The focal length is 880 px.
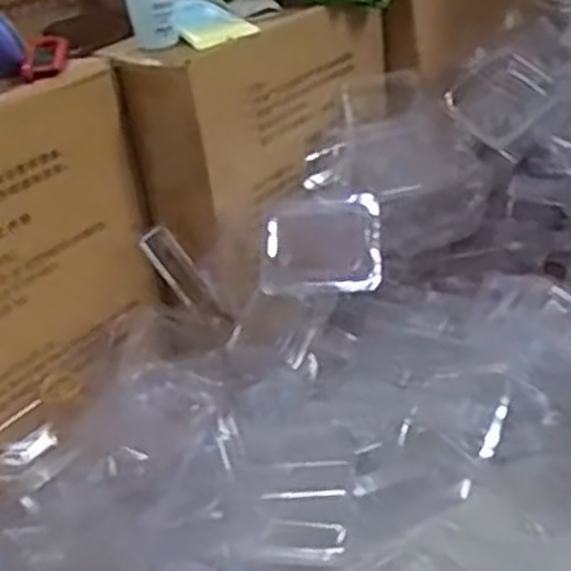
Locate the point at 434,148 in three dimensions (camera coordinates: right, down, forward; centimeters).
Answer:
(12.4, -11.5, 73.0)

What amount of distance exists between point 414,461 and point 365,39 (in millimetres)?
405

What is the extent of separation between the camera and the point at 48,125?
0.622m

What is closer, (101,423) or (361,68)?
(101,423)

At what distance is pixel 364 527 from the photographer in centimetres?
55.4

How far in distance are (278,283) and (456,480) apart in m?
0.208

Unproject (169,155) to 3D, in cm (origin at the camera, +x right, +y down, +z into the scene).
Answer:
(-9.2, -10.3, 69.0)

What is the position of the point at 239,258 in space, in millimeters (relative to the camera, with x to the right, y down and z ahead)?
(-36, -21, 693)

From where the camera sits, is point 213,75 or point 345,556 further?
point 213,75

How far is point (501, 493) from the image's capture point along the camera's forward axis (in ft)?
1.935

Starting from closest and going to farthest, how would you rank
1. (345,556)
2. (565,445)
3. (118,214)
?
(345,556)
(565,445)
(118,214)

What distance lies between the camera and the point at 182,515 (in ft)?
1.832

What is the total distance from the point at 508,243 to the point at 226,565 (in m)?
0.398

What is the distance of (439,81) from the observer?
32.78 inches

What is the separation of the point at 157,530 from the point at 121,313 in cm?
19.9

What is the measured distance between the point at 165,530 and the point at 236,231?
9.50 inches

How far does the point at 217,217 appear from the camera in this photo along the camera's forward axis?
0.678m

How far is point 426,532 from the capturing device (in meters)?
0.561

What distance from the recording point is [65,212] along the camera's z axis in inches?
25.61

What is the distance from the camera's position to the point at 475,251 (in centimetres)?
78.5

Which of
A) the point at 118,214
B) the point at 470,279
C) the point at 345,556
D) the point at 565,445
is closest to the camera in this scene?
the point at 345,556

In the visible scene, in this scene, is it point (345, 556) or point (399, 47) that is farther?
point (399, 47)

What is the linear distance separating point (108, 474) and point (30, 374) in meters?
0.094
